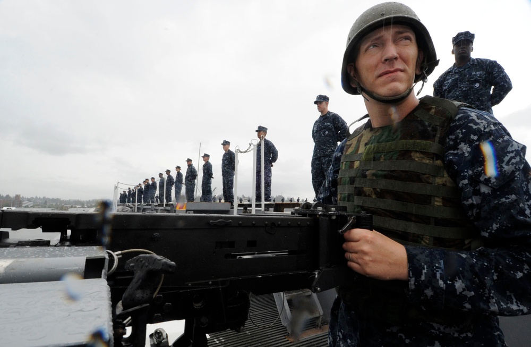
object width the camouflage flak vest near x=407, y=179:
15.8 inches
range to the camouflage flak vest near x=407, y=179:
38.5 inches
